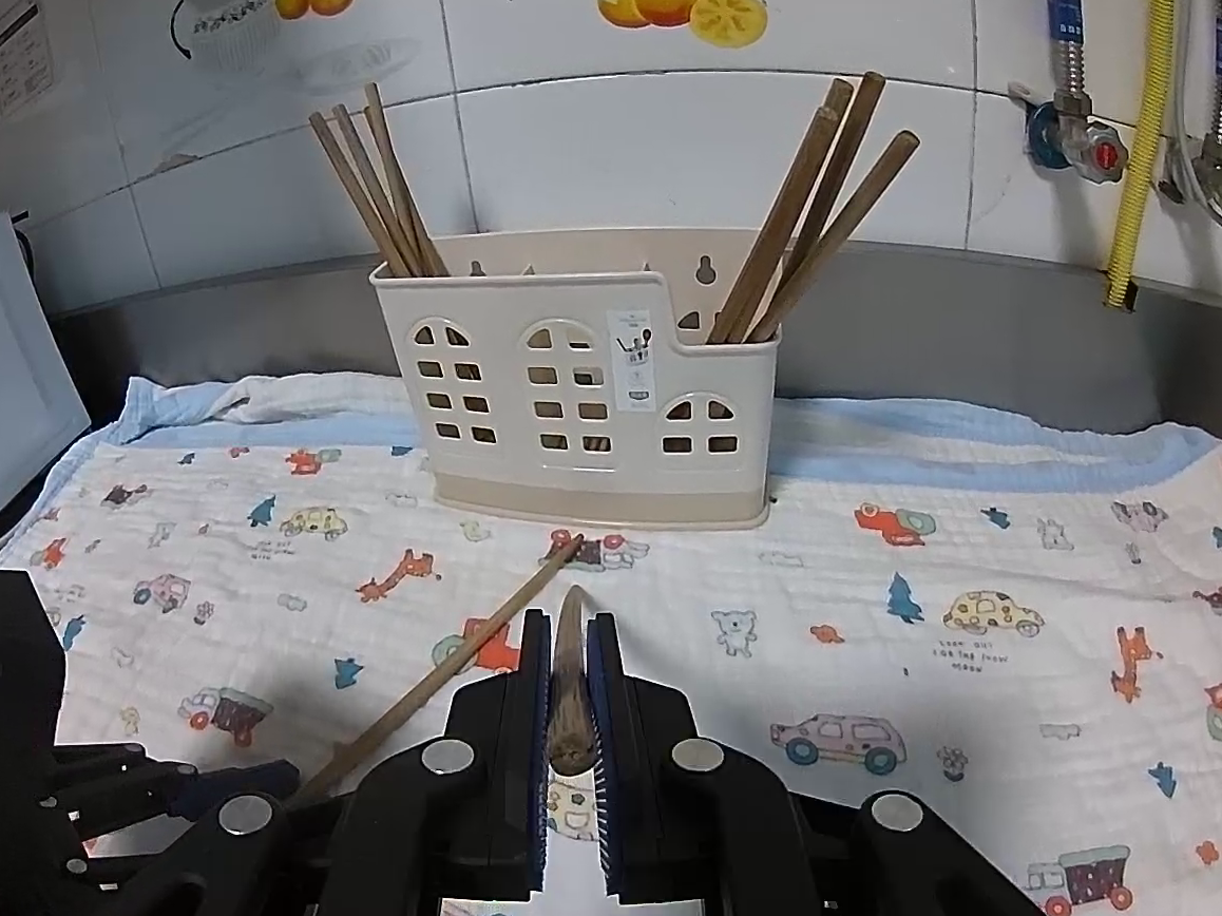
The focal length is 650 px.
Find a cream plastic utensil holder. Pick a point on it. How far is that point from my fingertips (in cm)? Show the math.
Where the fingertips would meet: at (565, 648), depth ~ 12.9 cm
Cream plastic utensil holder: at (564, 382), depth ~ 30.2 cm
Ahead = object depth - fingertip depth = 30.2 - 12.9 = 17.3 cm
Right of the fingertips ~ 0.1 cm
Down from the fingertips ~ -7.7 cm
Total distance = sqrt(ahead**2 + right**2 + down**2) = sqrt(17.3**2 + 0.1**2 + (-7.7)**2) = 18.9 cm
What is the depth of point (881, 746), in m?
0.219
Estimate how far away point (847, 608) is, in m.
0.280
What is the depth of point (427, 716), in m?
0.263
